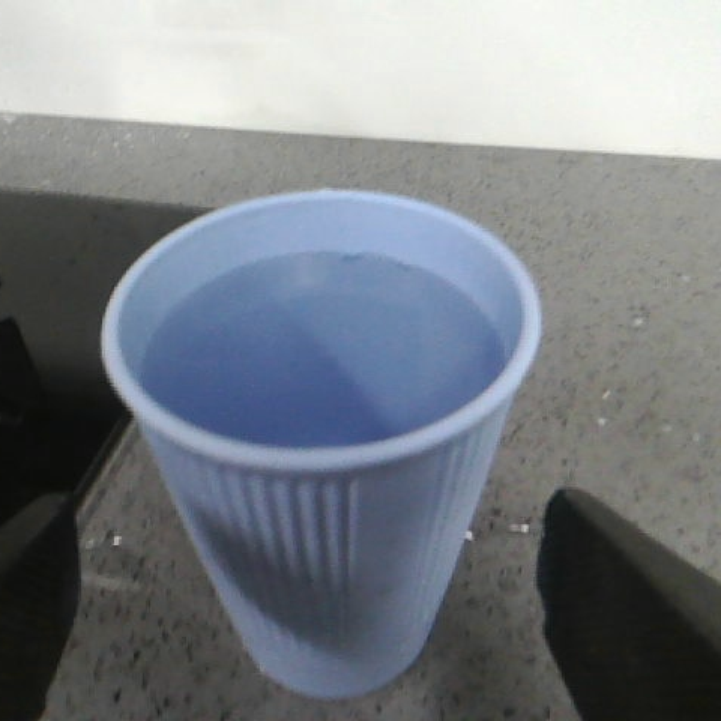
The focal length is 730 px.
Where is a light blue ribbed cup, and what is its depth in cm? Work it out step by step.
Location: (329, 544)
Edges: (102, 349), (479, 491)
Apparent size = sqrt((479 - 102)^2 + (491 - 349)^2) = 403 px
Physical size ≈ 7.8 cm
Distance = focal length * physical size / apparent size = 730 * 7.8 / 403 = 14.1 cm
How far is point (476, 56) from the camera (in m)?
0.39
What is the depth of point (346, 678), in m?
0.18
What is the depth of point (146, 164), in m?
0.42
